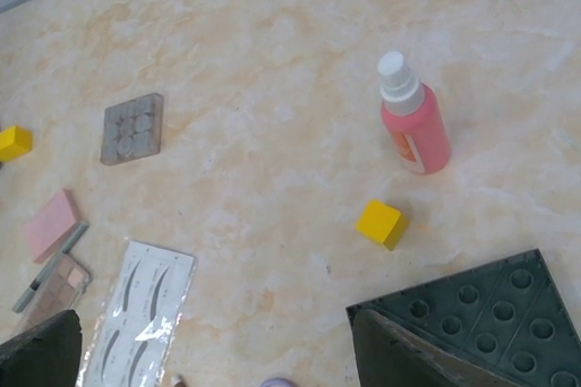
(1) What's the distance between the gripper's fingertips and the pink bottle, in millimeters? A rough figure will do. Reply in plain English.
Solution: About 199mm straight-line.
